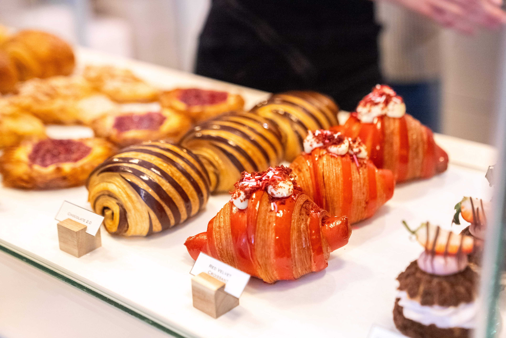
<question>For this photo, is the surface at column 15, row 272 or the wooden label block at column 211, row 295 closer to the camera? Answer in a sentence.</question>
<answer>In the depth comparison of the surface at column 15, row 272 and the wooden label block at column 211, row 295, the closer one is the wooden label block at column 211, row 295.</answer>
<question>What's the distance to the white label card at column 221, row 273 from the camera position? Answer in a sentence.</question>
<answer>The photo places the white label card at column 221, row 273 at a depth of 66.8 cm.</answer>
<question>Work out how far the surface at column 71, row 285 is from the camera's viewpoint. Answer in a sentence.</question>
<answer>The depth at the surface at column 71, row 285 is 73.7 cm.</answer>
<question>Checking: how far is the white label card at column 221, row 273 from the wooden label block at column 211, row 295? Answer in a sentence.</question>
<answer>Taking depth into account, the white label card at column 221, row 273 and the wooden label block at column 211, row 295 are 2.1 cm apart.</answer>
<question>How far does the camera sit from the surface at column 256, row 182? Answer in a sentence.</question>
<answer>Measured from the camera, the surface at column 256, row 182 is 70.2 cm away.</answer>
<question>Quick one: depth of the surface at column 160, row 191? Answer in a sentence.</question>
<answer>The surface at column 160, row 191 sits 79.0 cm from the camera.</answer>
